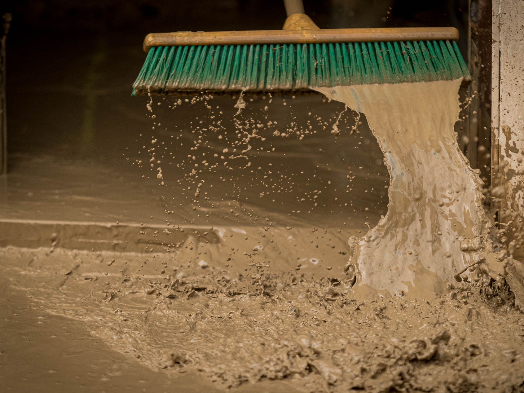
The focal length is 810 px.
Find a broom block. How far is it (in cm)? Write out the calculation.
Pixel: (298, 37)
Opposite edges: (143, 42), (458, 34)
Apparent span = √((458 − 143)² + (42 − 34)²) = 315 px
Real span ≈ 50.0 cm
Distance from the camera = focal length × real span / apparent span = 810 × 50.0 / 315 = 128.6 cm
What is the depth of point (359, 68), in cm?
129.3
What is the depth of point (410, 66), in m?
1.288
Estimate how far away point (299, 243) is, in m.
1.398
